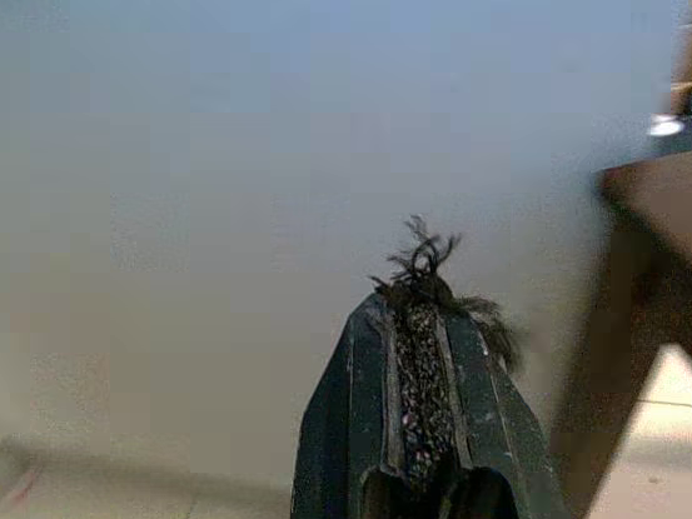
Operator: Camera-to-spot at <398, 308> range? Tell me briefly.
Robot: About 97 mm from the camera.
Operator: Less than 200 mm between the lens and the spot at <443, 342>? Yes or no?
Robot: Yes.
Operator: what depth is the spot at <457, 489> at
Tell me briefly.
Robot: 69 mm or so.
Operator: So is the spot at <81, 515> further from the camera than 1600 mm, would you say? Yes or no?
Robot: No.
Operator: depth from camera for the spot at <110, 490>
Tell me briefly.
Robot: 832 mm from the camera.
